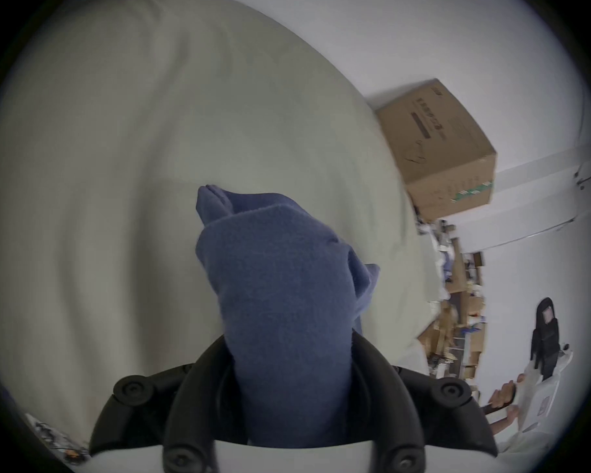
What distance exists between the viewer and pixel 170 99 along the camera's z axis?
0.13 m

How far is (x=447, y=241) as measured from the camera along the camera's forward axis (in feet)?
3.12

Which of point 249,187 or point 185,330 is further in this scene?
point 249,187

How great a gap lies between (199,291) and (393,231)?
1.477ft

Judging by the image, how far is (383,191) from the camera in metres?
0.46

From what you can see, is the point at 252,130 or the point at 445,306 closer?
the point at 252,130

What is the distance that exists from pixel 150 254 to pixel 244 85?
251mm

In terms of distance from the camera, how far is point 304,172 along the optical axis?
23.6cm

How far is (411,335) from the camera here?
1.326 ft

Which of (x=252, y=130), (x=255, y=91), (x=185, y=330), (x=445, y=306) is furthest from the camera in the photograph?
(x=445, y=306)

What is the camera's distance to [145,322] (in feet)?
0.28

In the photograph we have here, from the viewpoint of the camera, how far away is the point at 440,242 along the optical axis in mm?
954

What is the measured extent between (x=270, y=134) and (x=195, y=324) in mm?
220

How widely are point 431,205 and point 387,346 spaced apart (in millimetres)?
900

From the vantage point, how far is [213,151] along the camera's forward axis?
0.503 feet

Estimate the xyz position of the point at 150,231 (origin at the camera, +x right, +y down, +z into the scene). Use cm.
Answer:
(-10.2, -0.4, 10.4)

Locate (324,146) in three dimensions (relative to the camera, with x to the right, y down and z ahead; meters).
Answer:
(0.051, -0.158, 0.296)

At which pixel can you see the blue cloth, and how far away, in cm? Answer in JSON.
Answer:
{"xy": [278, 294], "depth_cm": 6.4}
